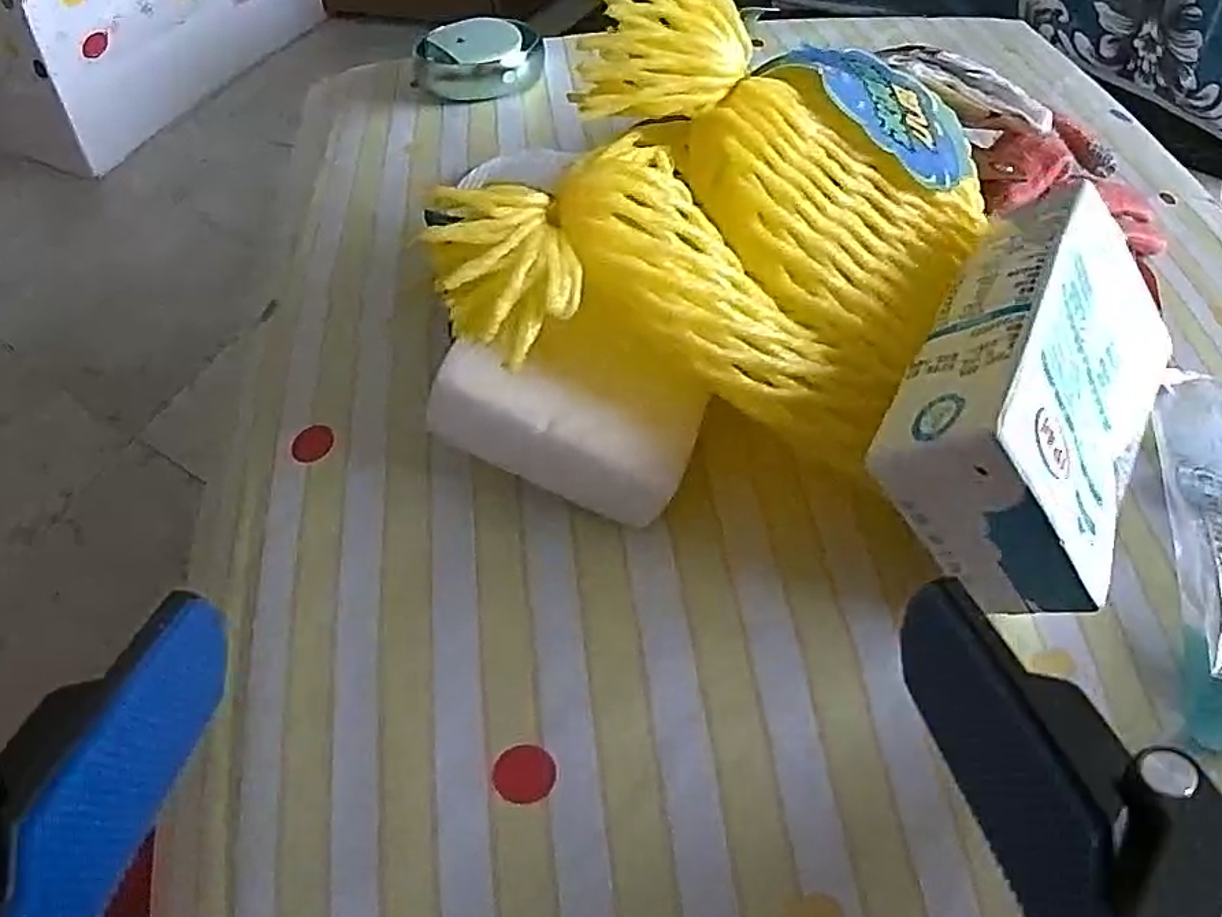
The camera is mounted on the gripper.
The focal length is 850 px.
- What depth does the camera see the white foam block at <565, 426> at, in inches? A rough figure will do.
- 9 inches.
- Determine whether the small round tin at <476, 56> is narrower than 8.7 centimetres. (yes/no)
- Yes
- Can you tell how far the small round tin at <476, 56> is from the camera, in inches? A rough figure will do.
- 16 inches, roughly.
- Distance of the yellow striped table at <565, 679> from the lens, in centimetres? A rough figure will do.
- 20 centimetres or so.
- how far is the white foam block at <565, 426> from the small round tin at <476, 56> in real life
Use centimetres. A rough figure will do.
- 26 centimetres or so.
